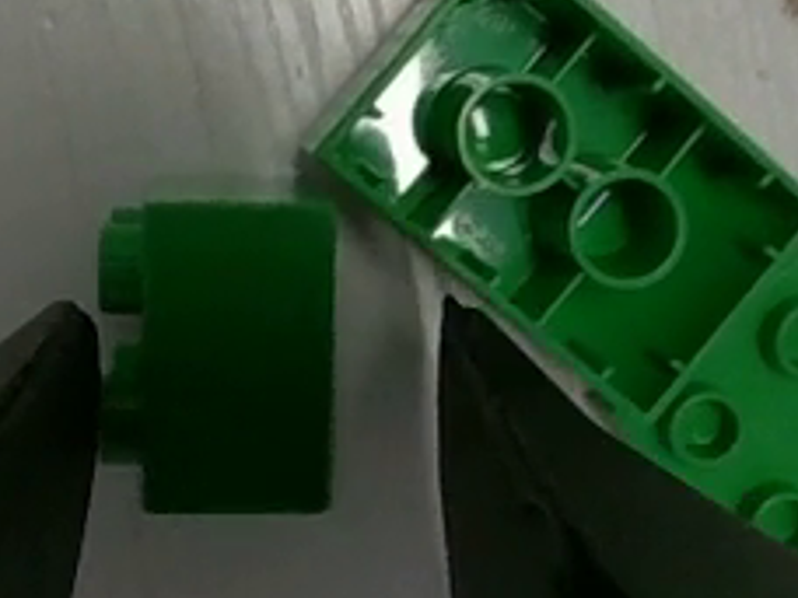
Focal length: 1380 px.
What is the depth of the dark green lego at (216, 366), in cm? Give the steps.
Actual span: about 3.2 cm
Edges: (216, 197), (216, 512)
Span in pixels = 512 - 197 = 315 px
Distance = focal length * actual span / span in pixels = 1380 * 3.2 / 315 = 14.0 cm
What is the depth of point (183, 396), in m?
0.137
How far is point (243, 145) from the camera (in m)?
0.165
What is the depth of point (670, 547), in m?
0.084
